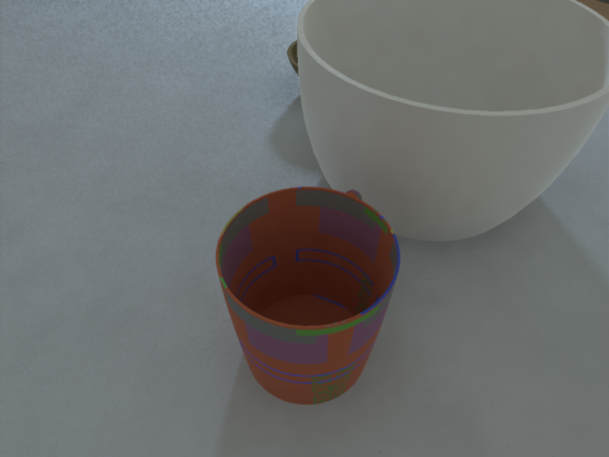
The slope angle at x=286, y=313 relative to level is 0 degrees.
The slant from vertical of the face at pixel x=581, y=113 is 0 degrees.
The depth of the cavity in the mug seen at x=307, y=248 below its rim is 10.0 centimeters.
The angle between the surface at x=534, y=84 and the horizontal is 81 degrees.
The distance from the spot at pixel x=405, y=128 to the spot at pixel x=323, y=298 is 13.7 centimeters.
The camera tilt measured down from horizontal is 47 degrees.
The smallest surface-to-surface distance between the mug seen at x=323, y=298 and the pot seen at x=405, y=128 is 2.1 centimeters.
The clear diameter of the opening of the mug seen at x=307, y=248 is 9.4 centimeters.
